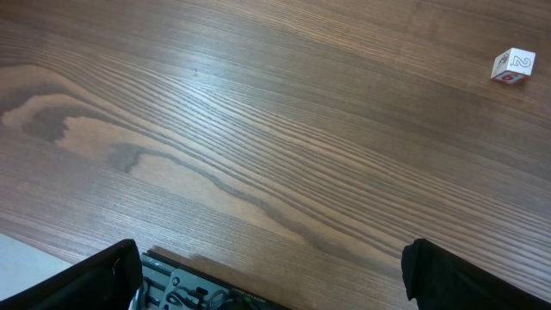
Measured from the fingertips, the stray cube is 413 millimeters away.
